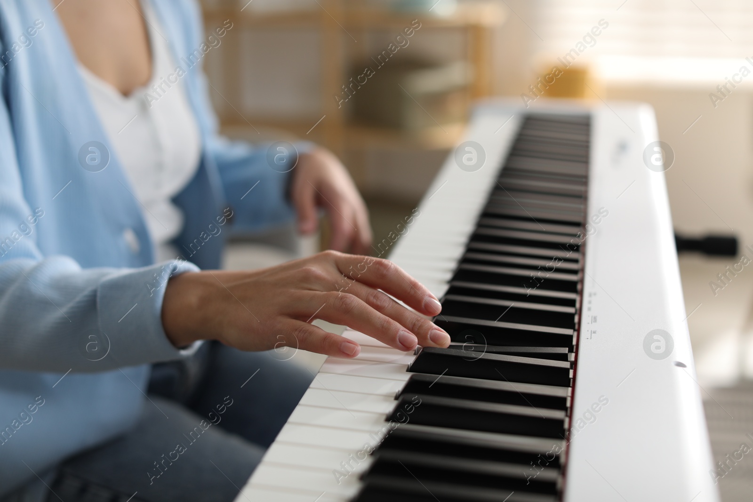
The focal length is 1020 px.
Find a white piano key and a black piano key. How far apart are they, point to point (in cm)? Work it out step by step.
White piano key: at (331, 437), depth ≈ 49.3 cm
Black piano key: at (463, 472), depth ≈ 47.4 cm
Offset across the image ≈ 6.3 cm
Depth offset = 49.3 - 47.4 = 1.9 cm
Total distance = √(offset across the image² + depth offset²) = √(6.3² + 1.9²) = 6.6 cm
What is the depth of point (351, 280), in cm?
56.7
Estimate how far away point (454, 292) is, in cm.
62.8
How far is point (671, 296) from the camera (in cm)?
60.5
